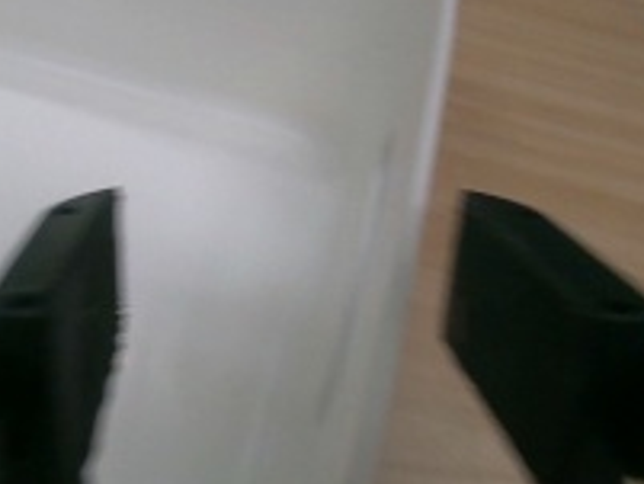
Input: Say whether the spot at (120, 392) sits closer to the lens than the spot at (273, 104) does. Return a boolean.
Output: true
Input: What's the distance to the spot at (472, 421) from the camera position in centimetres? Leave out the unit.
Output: 20.4
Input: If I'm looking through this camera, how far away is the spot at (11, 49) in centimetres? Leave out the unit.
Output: 24.2
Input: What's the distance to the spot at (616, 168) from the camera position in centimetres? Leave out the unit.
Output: 26.8
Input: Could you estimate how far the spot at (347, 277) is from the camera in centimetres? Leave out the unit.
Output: 22.0
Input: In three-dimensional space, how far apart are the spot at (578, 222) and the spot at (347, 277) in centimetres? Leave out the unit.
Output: 8.6
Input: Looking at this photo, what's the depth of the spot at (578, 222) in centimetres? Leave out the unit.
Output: 25.0
